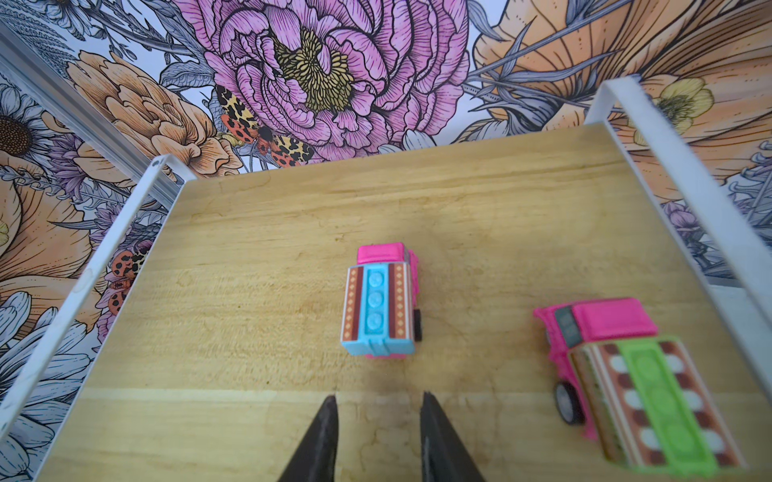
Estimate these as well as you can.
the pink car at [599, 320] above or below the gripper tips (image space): above
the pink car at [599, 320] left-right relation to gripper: right
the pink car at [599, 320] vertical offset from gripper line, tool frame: 1.3 inches up
